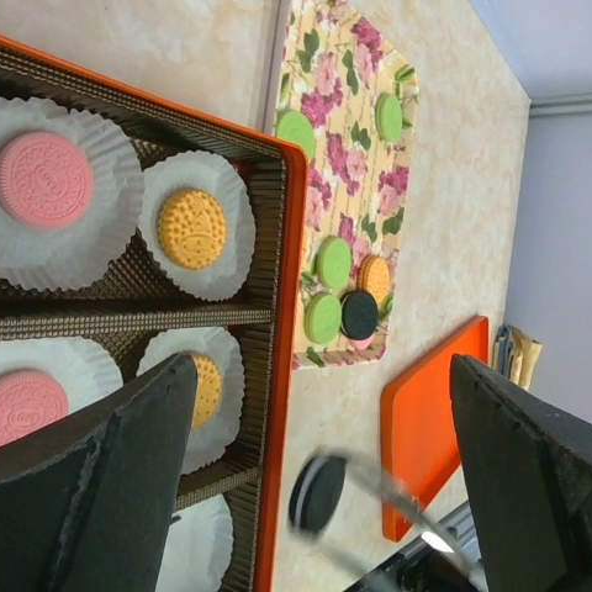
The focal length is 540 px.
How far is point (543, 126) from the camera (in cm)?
100.7
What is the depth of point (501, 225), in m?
0.88
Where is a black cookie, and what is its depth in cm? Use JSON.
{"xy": [357, 302], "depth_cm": 48.4}
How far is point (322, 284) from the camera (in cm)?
45.8
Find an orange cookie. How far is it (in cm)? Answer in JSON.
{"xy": [375, 276], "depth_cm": 51.7}
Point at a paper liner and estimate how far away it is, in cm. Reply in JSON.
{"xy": [45, 259], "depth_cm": 25.7}
